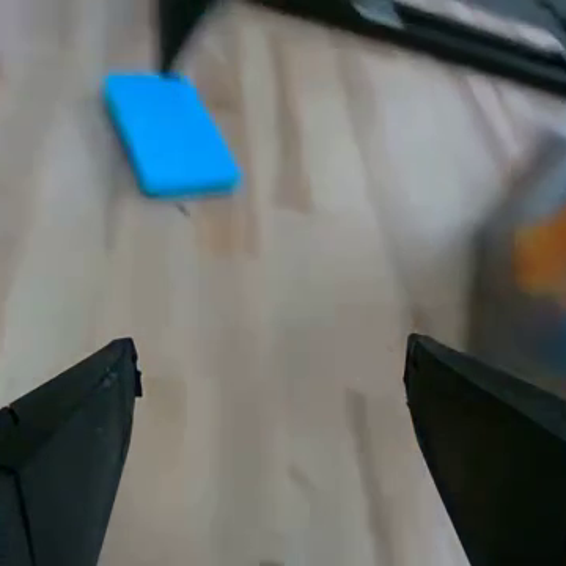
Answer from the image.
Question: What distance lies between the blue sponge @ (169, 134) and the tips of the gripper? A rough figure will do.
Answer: ~26cm

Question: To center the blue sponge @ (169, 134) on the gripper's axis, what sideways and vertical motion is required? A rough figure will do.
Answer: left: 5cm and up: 3cm

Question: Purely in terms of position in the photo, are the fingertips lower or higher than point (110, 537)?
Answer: higher

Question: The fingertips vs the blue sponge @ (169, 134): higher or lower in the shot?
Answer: lower

